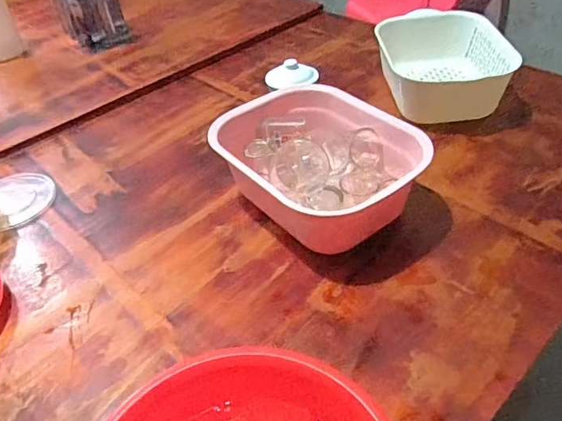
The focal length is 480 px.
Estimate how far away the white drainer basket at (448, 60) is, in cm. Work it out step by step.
Edge pixels: (380, 62), (522, 62)
True size ≈ 26.9 cm
Size in the image = 522 − 380 = 142 px
Depth = focal length × true size ÷ size in the image = 480 × 26.9 ÷ 142 = 90.9 cm
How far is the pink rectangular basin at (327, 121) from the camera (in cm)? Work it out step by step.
Edge pixels: (226, 111), (402, 213)
True size ≈ 29.9 cm
Size in the image = √((402 − 226)² + (213 − 111)²) = 203 px
Depth = focal length × true size ÷ size in the image = 480 × 29.9 ÷ 203 = 70.7 cm
